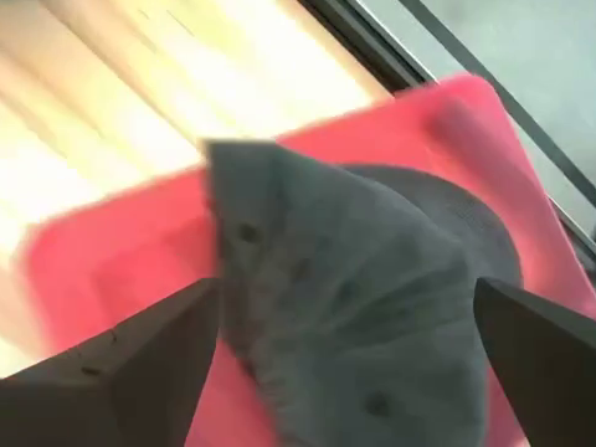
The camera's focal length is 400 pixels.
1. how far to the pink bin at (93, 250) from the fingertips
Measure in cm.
16.4 cm
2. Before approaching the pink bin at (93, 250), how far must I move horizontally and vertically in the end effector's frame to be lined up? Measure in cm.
12.7 cm to the left, 3.1 cm down
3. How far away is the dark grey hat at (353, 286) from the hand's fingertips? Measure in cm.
5.0 cm
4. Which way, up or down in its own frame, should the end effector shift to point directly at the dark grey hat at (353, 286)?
down
